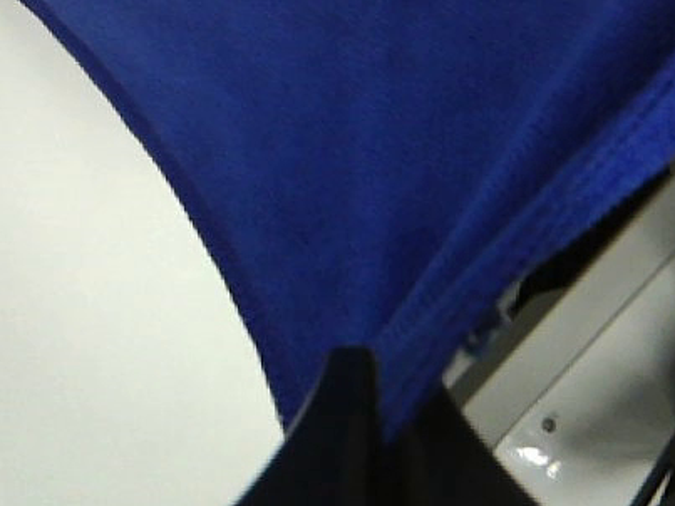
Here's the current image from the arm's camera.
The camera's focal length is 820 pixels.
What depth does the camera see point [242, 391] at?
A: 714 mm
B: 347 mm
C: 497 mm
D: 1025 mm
B
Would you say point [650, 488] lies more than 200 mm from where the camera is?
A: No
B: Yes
B
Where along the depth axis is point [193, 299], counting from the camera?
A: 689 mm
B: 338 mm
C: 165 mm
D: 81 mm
B
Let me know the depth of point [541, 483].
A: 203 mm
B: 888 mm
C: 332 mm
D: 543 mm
D
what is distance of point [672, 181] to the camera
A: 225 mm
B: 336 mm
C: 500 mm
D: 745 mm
C
